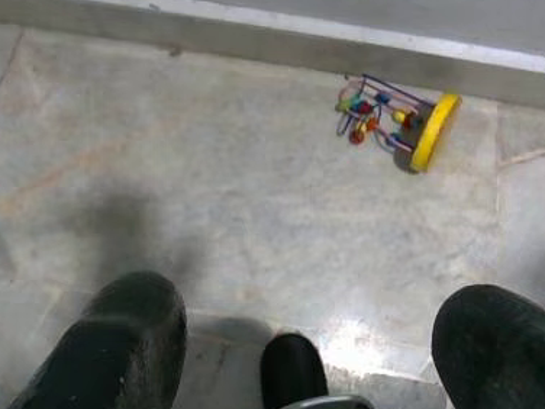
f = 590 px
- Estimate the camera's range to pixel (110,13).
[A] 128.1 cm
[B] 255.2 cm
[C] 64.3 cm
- C
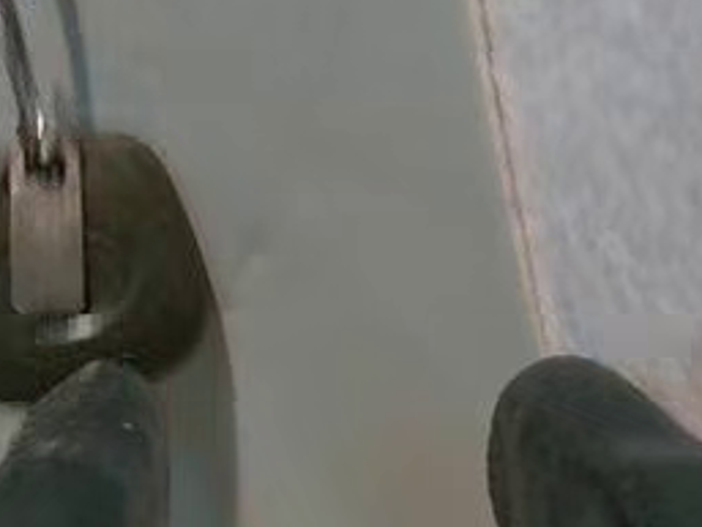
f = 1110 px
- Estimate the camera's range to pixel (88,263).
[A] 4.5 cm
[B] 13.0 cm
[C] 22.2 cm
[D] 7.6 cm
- B
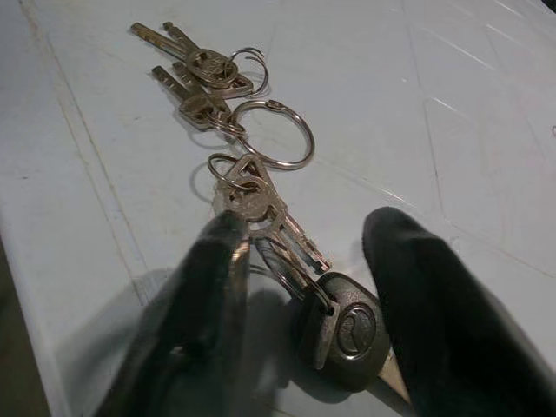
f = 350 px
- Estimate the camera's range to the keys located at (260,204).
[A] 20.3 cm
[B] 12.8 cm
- B
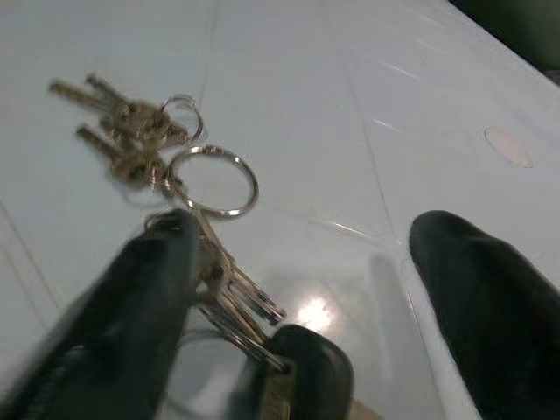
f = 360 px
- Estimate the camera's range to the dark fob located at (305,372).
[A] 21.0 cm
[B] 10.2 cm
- B
